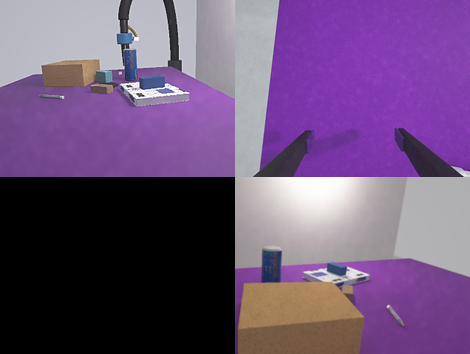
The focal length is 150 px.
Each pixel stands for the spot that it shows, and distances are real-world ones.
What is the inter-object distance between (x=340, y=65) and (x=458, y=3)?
0.425ft

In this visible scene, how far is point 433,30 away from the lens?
15.0 cm

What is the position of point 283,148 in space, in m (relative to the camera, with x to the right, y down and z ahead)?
(-0.079, 0.067, 0.171)

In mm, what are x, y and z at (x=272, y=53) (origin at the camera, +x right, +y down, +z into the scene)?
(-553, -240, 1041)

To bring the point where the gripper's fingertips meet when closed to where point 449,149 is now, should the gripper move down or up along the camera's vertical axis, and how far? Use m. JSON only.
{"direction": "down", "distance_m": 0.025}

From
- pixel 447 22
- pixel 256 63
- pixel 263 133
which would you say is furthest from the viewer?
pixel 263 133

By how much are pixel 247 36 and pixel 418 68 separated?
121.8 centimetres

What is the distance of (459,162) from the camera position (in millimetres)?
170

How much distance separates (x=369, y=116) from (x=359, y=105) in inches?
0.64

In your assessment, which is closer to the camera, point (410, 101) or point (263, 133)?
point (410, 101)

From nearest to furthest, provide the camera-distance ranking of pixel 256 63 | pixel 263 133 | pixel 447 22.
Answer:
pixel 447 22
pixel 256 63
pixel 263 133

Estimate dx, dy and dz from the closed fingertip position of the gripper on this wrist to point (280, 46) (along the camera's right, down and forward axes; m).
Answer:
(-0.076, -0.086, 0.015)

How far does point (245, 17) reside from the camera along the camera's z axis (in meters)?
1.009

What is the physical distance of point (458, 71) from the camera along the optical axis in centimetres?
15.5

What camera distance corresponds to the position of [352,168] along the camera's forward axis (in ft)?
0.568

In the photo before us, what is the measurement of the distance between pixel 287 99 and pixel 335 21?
0.311ft

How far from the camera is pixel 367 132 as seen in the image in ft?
0.546

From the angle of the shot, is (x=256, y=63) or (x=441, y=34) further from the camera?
(x=256, y=63)

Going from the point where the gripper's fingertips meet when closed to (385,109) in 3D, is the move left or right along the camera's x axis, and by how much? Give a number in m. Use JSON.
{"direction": "right", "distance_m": 0.034}

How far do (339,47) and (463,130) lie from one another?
0.161 m

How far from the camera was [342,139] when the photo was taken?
0.168 m

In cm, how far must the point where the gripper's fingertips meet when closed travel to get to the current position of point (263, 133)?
122.8

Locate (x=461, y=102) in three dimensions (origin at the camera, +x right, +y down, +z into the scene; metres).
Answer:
(0.116, 0.015, 0.160)

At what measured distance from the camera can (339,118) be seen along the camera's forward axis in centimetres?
16.5

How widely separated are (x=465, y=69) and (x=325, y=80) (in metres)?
0.146

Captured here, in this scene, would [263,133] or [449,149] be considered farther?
[263,133]

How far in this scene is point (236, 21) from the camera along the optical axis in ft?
3.329
